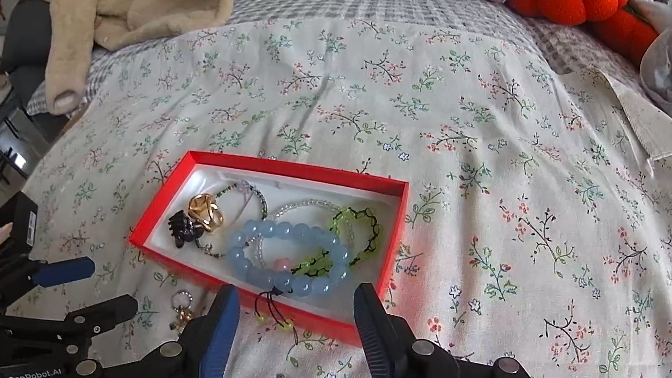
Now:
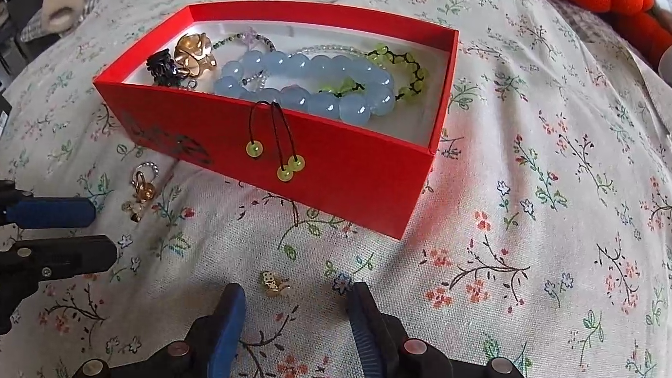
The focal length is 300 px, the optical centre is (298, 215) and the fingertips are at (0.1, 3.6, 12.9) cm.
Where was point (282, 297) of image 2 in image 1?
out of view
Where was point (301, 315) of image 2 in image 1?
out of view
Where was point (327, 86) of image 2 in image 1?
[306, 254]
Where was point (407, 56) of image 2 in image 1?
[367, 211]
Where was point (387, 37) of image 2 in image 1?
[352, 190]
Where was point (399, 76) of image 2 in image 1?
[361, 229]
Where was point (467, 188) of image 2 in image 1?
[422, 302]
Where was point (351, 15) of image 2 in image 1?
[323, 172]
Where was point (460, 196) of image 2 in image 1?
[415, 310]
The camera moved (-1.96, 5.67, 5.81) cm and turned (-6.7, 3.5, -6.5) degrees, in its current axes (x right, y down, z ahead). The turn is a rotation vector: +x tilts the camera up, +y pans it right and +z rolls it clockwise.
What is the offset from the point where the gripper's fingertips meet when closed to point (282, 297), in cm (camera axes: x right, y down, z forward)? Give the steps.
Same point in image 1: out of view, so can't triangulate
Depth by eye ≈ 11.7 cm
Right of the camera = (x - centre x) · depth / focal length = (282 - 298) · 11.7 / 300 = -0.6 cm
Down from the camera = (y - centre y) · depth / focal length = (297 - 215) · 11.7 / 300 = 3.2 cm
Offset = (right, down, depth) - fingertips = (-0.6, 3.2, 11.7) - (0.1, 3.6, 12.9) = (-0.7, -0.4, -1.2) cm
Would the fingertips close on that exact spot? yes
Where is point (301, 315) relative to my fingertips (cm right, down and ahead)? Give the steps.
Same point in image 1: out of view, so can't triangulate
Depth by eye ≈ 11.3 cm
Right of the camera = (x - centre x) · depth / focal length = (301 - 298) · 11.3 / 300 = 0.1 cm
Down from the camera = (y - centre y) · depth / focal length = (315 - 215) · 11.3 / 300 = 3.8 cm
Offset = (right, down, depth) - fingertips = (0.1, 3.8, 11.3) - (0.1, 3.6, 12.9) = (0.0, 0.2, -1.6) cm
Would the fingertips close on that exact spot? yes
